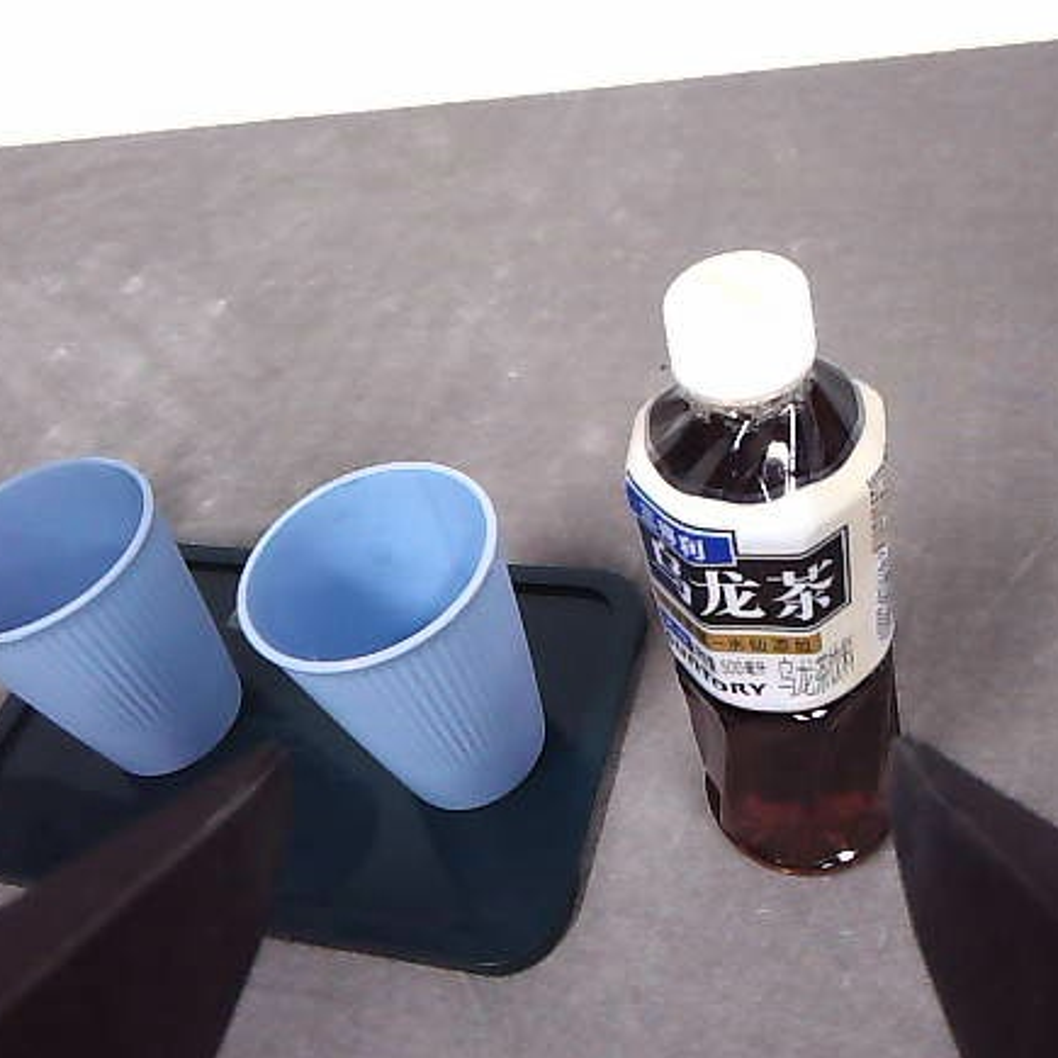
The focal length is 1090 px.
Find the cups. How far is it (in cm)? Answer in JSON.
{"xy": [69, 618], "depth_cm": 34.7}
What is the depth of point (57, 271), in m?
0.714
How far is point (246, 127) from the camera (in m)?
0.797
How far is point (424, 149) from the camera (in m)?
0.723
